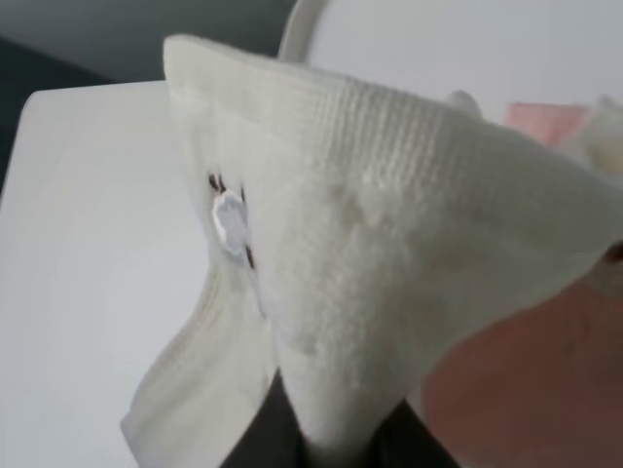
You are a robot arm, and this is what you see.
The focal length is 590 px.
### Tell me whether the point at (169,140) is closer to the camera than the point at (11,183). Write 1 for yes and 0 for no.
1

### camera to the point at (95,212) distance pls
Answer in a sentence.
It's roughly 46.7 centimetres from the lens.

### Compare the point at (367,75) with the point at (95,260): which one is closer to the camera? Answer in a sentence.
The closer one is the point at (367,75).

